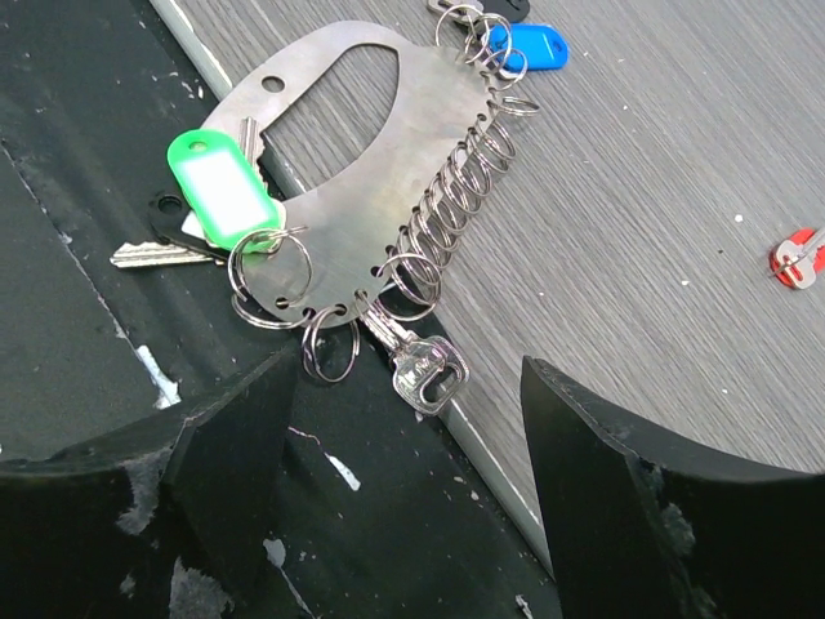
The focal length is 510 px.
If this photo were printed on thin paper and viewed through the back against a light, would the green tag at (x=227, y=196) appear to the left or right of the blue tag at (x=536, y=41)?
Right
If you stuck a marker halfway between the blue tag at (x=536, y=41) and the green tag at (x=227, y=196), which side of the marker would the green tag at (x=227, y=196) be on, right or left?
Left
